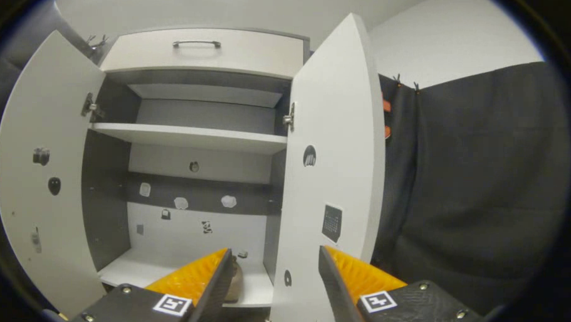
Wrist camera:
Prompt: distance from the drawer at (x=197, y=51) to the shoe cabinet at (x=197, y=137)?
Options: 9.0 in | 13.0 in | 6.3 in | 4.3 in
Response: 9.0 in

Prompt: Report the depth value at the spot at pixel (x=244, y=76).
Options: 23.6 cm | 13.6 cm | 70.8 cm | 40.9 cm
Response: 40.9 cm

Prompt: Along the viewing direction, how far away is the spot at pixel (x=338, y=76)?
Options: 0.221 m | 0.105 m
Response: 0.221 m

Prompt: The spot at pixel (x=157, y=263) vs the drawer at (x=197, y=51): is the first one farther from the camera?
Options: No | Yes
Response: Yes

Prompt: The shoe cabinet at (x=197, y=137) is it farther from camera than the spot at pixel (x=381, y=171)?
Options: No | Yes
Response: Yes

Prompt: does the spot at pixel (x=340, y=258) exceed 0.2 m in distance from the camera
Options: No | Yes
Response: No

